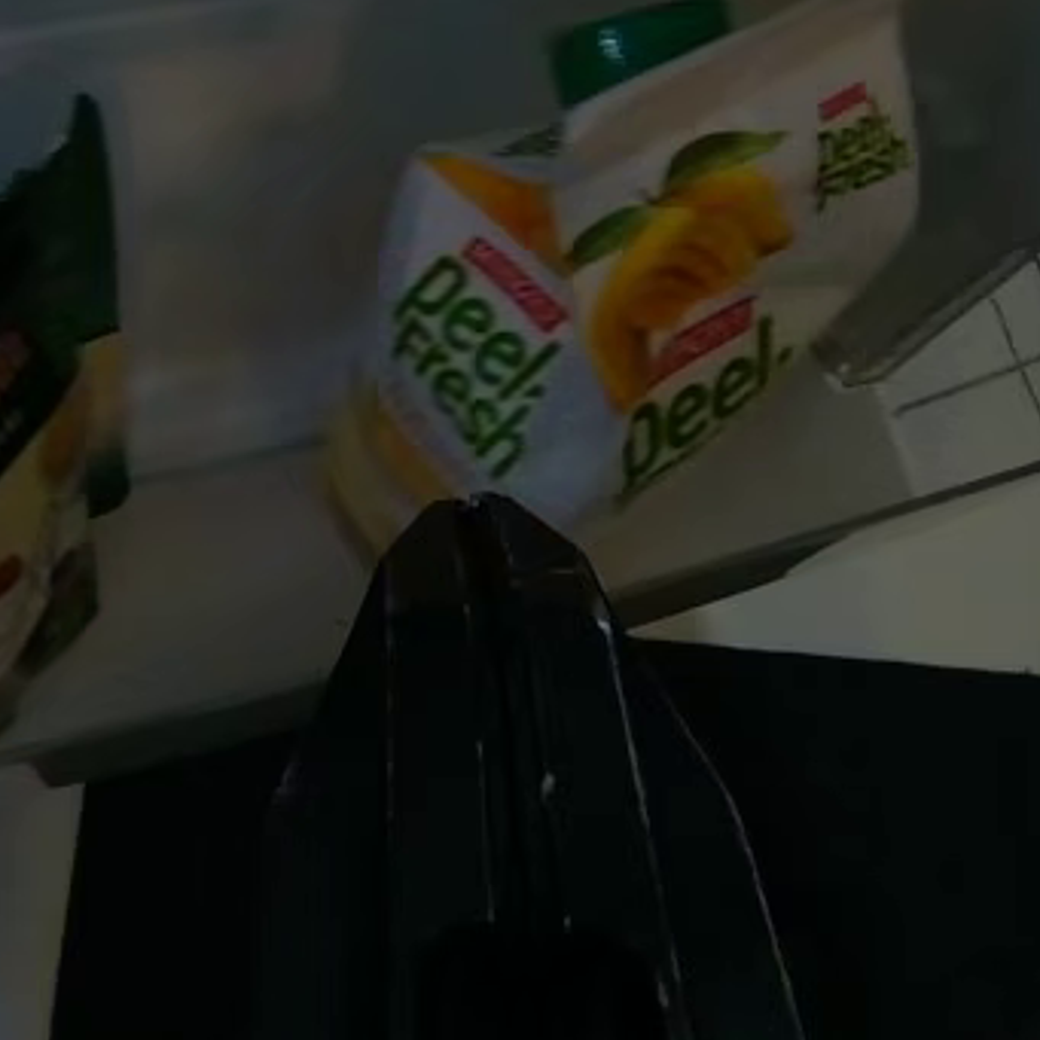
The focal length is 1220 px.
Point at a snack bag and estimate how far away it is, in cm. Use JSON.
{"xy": [605, 288], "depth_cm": 19.3}
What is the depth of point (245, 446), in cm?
37.6
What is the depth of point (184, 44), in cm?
22.7
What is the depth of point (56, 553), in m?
0.308
